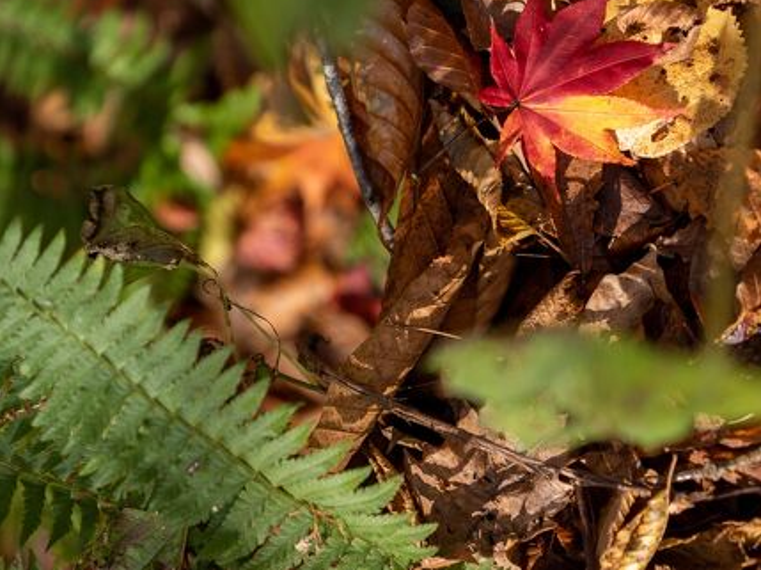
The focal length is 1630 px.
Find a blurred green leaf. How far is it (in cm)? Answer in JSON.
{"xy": [619, 389], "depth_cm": 36.9}
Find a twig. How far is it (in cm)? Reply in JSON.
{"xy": [479, 441], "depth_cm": 50.7}
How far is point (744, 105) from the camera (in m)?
0.499
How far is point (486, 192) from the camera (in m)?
0.514
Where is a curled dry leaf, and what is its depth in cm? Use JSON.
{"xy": [408, 300], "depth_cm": 52.1}
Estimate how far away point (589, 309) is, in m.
0.504
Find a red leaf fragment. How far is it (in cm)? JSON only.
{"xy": [566, 84], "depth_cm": 50.0}
